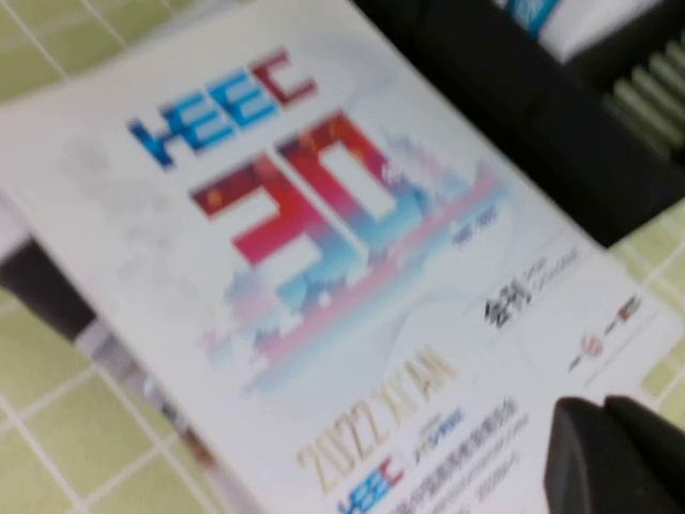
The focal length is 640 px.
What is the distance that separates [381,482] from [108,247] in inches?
5.56

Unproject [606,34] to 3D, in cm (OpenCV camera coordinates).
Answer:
(13.4, -11.3, 32.0)

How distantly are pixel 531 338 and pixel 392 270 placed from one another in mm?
69

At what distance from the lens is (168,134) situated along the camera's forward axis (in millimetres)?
290

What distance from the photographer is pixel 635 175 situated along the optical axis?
29.3 centimetres

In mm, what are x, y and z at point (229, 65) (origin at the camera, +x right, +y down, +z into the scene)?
(-50, -96, 314)

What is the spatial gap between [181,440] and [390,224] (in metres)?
0.130

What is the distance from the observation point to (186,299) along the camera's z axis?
259 mm

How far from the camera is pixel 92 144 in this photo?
279 millimetres

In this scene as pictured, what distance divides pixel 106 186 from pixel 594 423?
8.93 inches

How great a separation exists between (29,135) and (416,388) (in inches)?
7.63

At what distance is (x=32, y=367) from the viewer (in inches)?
10.52

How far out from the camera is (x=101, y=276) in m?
0.256

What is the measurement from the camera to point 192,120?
0.296 m

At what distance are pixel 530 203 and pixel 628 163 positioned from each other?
4.7 centimetres

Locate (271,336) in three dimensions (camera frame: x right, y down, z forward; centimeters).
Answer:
(-2.5, 2.9, 26.0)

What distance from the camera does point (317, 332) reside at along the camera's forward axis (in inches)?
10.46

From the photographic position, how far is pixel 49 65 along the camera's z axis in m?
0.328
